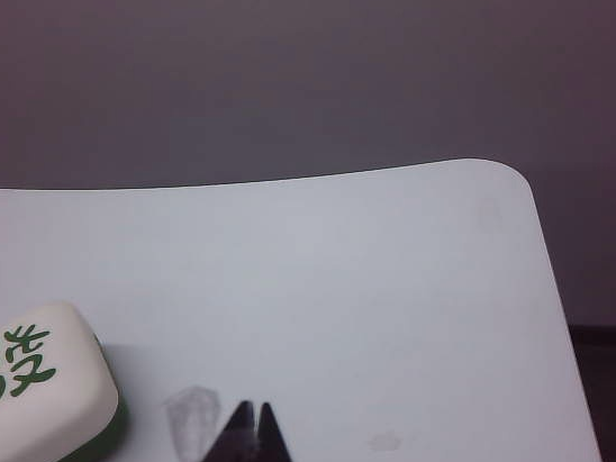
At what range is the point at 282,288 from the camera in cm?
38.2

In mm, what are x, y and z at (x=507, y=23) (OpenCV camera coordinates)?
(252, -263, 643)

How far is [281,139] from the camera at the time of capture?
83.6 cm

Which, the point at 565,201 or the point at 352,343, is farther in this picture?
the point at 565,201

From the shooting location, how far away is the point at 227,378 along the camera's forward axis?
0.330m

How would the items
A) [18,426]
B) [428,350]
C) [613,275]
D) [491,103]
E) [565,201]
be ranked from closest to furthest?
1. [18,426]
2. [428,350]
3. [491,103]
4. [565,201]
5. [613,275]

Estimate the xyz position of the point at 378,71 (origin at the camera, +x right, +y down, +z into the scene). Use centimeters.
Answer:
(10.0, -22.7, 72.0)

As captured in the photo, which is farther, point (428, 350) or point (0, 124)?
point (0, 124)

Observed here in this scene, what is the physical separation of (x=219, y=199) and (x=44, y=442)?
264mm

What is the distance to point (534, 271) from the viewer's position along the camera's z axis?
0.357 metres

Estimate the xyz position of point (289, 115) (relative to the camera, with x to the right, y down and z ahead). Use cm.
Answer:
(-2.9, -18.3, 79.9)

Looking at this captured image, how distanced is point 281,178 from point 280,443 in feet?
2.702

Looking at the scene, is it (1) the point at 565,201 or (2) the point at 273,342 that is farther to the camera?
(1) the point at 565,201

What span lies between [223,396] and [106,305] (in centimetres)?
13.7

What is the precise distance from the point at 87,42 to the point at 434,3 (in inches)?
20.38

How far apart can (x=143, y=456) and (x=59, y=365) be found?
72 millimetres

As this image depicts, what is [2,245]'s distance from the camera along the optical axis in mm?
483

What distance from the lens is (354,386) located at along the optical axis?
1.029ft

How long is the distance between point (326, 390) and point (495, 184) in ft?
0.759

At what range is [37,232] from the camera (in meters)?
0.490

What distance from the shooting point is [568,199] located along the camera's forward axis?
823mm

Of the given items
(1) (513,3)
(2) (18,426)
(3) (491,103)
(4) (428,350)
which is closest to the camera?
(2) (18,426)

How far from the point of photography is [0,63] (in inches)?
33.01
